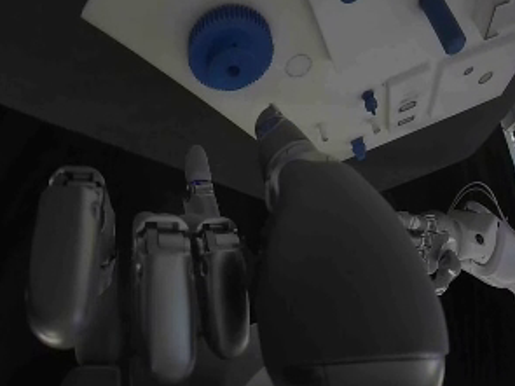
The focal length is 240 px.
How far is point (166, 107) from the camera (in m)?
0.212
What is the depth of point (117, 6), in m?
0.113
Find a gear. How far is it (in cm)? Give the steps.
Position in the image: (231, 46)
Edge pixels: (230, 4), (230, 91)
Size in the image = 91 − 4 = 87 px
Actual size ≈ 5.0 cm
Depth = focal length × actual size / size in the image = 240 × 5.0 / 87 = 13.8 cm
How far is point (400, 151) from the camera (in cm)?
40.1
